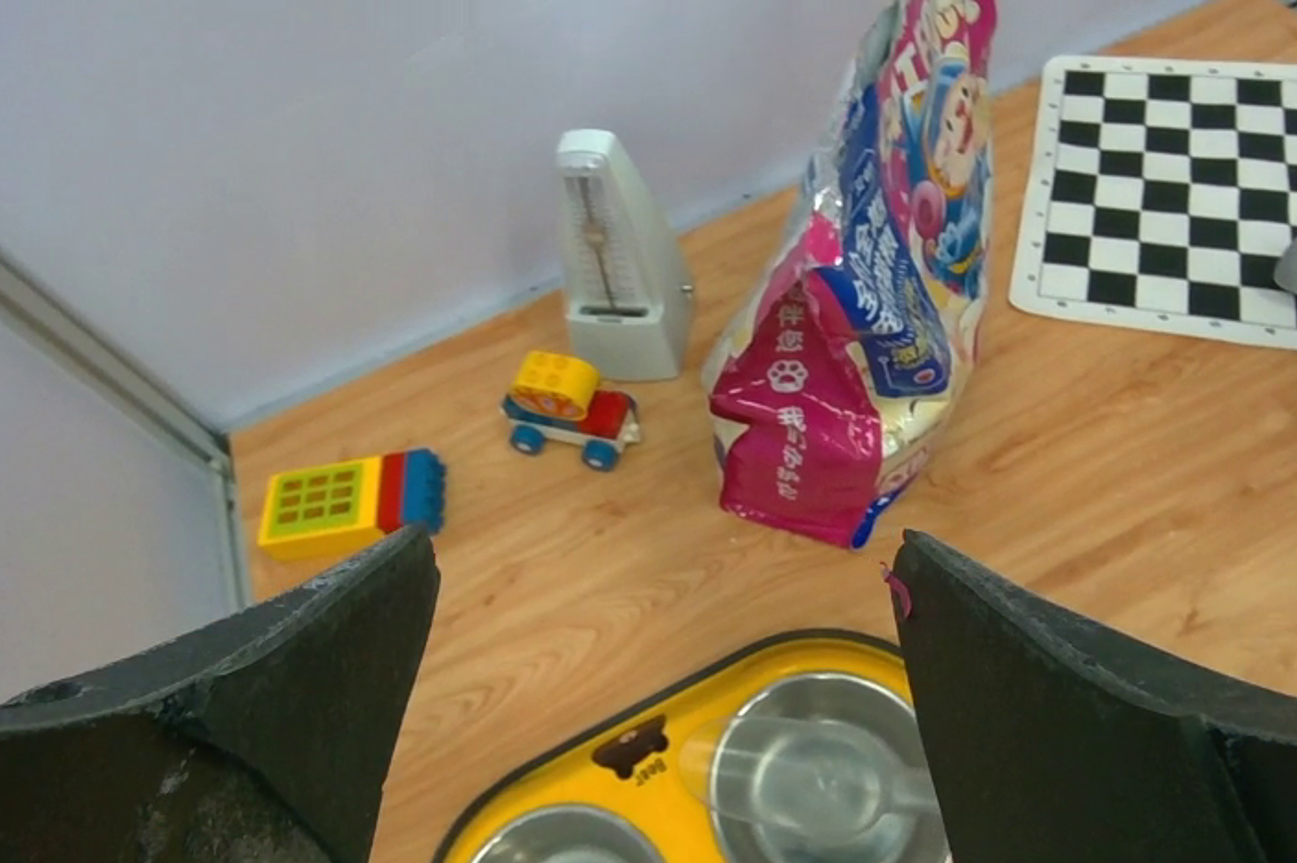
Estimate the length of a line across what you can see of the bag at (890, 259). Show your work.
Actual size ≈ 34.2 cm
Edge pixels: (762, 523), (986, 62)
Apparent size = √((986 - 762)² + (523 - 62)²) = 513 px
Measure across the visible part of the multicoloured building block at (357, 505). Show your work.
Actual size ≈ 14.6 cm
Edge pixels: (261, 522), (443, 491)
Apparent size = √((443 - 261)² + (522 - 491)²) = 185 px
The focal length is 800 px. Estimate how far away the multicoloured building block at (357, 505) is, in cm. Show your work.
Distance from the camera = focal length × actual size / apparent size = 800 × 14.6 / 185 = 63.1 cm
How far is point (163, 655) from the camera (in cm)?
8.7
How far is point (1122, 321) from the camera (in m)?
0.629
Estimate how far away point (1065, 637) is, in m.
0.095
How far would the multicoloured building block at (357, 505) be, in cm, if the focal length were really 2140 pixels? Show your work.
Distance from the camera = focal length × actual size / apparent size = 2140 × 14.6 / 185 = 168.9 cm
